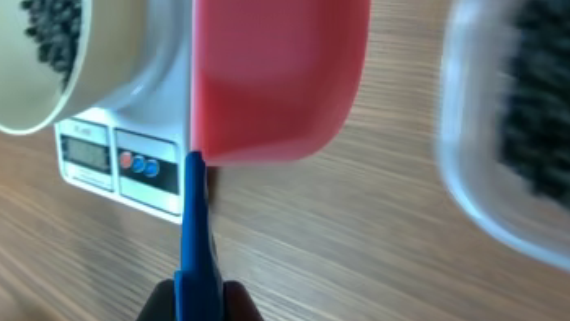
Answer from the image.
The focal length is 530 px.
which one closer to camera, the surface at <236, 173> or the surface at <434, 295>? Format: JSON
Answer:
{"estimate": "surface at <434, 295>"}
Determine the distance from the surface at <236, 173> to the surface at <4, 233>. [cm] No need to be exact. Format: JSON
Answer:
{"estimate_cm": 34}
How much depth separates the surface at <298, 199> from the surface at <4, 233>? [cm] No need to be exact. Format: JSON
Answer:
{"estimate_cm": 21}
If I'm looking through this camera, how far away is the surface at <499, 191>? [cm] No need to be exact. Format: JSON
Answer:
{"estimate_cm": 21}
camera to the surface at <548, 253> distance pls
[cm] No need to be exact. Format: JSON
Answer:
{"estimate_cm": 19}
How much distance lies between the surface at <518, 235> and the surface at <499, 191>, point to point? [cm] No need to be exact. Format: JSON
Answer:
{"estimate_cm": 2}
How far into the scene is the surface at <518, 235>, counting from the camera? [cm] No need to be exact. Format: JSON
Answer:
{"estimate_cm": 20}
